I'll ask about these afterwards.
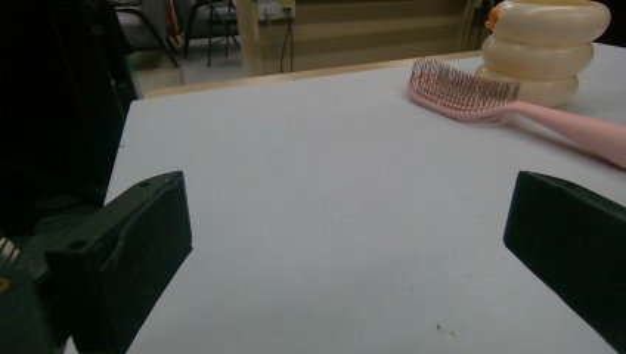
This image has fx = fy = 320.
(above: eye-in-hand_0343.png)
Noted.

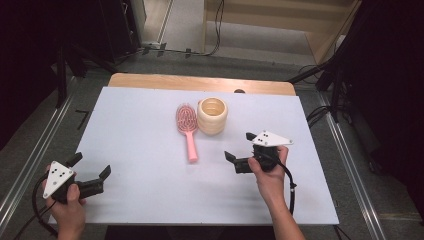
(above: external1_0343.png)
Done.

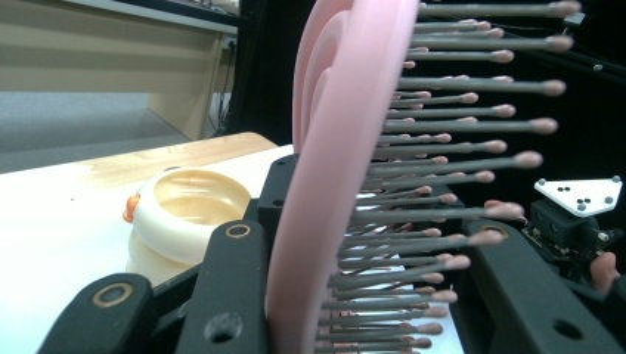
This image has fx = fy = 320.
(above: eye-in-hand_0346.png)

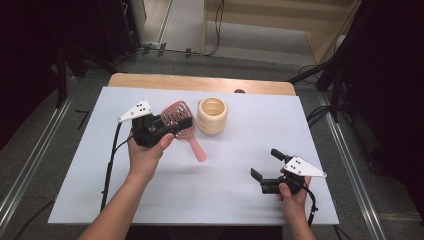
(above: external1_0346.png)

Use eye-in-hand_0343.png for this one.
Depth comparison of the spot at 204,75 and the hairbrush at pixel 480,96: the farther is the spot at 204,75.
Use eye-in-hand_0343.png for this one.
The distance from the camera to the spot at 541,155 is 11 in.
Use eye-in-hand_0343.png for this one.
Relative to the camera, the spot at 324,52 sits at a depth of 63 in.
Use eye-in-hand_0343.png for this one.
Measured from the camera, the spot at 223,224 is 8 in away.
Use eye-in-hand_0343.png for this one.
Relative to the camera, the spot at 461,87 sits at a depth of 14 in.
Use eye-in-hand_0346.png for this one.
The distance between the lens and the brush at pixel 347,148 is 2 in.
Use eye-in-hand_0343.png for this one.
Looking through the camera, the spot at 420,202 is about 9 in away.
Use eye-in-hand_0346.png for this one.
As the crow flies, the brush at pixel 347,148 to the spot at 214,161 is 20 in.
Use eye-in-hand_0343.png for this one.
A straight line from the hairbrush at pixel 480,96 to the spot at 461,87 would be 1 in long.
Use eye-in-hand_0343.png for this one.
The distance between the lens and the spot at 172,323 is 6 in.
